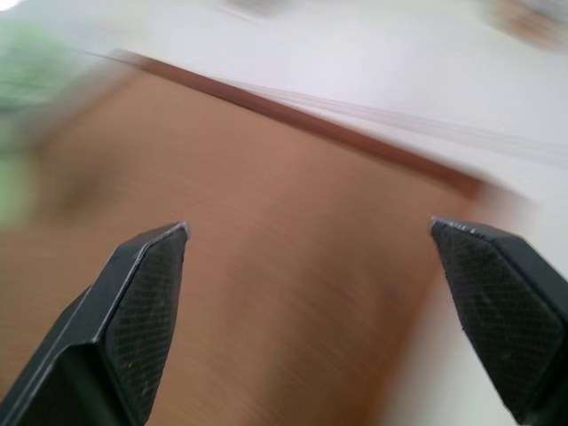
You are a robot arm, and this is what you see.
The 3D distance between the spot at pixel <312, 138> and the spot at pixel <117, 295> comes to 22 cm.
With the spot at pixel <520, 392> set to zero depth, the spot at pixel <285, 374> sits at 10 cm.
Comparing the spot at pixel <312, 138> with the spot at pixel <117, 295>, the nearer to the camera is the spot at pixel <117, 295>.
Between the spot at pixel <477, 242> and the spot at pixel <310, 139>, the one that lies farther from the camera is the spot at pixel <310, 139>.
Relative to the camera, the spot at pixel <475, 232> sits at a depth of 8 cm.
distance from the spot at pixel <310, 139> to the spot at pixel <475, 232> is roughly 20 cm
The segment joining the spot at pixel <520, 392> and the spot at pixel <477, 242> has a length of 3 cm.
